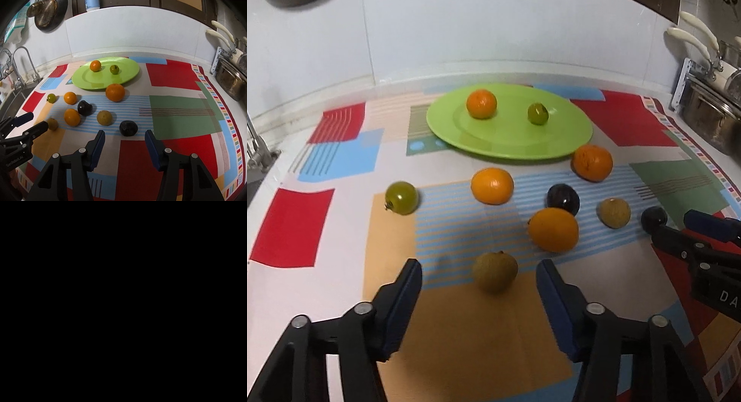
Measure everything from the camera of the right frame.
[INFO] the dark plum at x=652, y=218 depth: 7 inches
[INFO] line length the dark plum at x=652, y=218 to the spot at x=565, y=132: 6 inches
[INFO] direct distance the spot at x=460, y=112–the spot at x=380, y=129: 5 inches
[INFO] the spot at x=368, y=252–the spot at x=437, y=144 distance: 6 inches
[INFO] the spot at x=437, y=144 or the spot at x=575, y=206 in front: the spot at x=575, y=206
